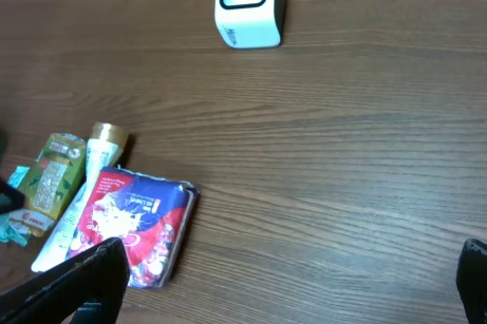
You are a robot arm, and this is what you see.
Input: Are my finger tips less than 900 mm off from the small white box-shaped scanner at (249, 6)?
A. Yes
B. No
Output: A
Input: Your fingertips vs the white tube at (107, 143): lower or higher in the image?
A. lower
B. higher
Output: A
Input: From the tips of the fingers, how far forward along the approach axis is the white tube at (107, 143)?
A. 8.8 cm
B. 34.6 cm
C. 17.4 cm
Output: B
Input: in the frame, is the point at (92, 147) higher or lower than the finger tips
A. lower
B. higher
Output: B
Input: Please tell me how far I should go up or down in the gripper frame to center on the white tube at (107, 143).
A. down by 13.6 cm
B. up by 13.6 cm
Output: A
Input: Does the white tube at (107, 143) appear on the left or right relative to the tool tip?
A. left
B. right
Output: A
